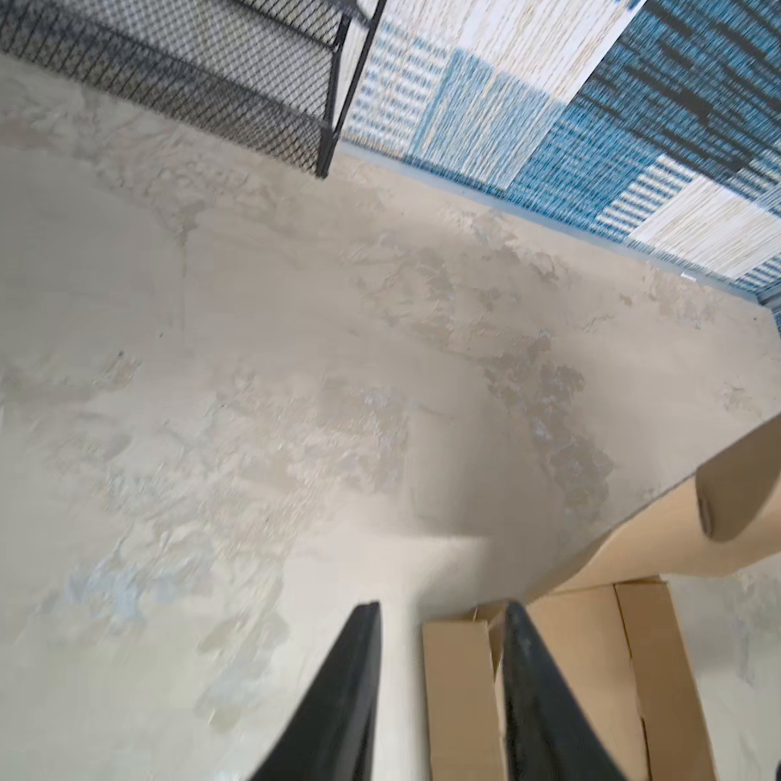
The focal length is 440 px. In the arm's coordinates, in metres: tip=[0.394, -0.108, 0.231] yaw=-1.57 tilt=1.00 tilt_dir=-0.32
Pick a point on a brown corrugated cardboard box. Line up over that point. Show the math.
Brown corrugated cardboard box: pixel (639, 701)
Where the gripper would land: (276, 618)
Gap right in the picture ≈ 0.300 m
Gap up in the picture ≈ -0.062 m
Picture right, in the arm's axes = (cos(yaw), sin(yaw)) = (cos(-1.57), sin(-1.57)) = (0.001, -1.000)
Picture up, in the arm's axes = (-sin(yaw), cos(yaw)) = (1.000, 0.001)
Move = gap right * picture right + gap up * picture up = 0.300 * (0.001, -1.000) + (-0.062) * (1.000, 0.001) = (-0.062, -0.300) m
Goal = tip + move = (0.394, -0.108) + (-0.062, -0.300) = (0.332, -0.408) m
Distance to move = sqrt((-0.062)^2 + (-0.300)^2) = 0.306 m
Lined up before the move (within 0.02 m)? 0.306 >= 0.02, so no
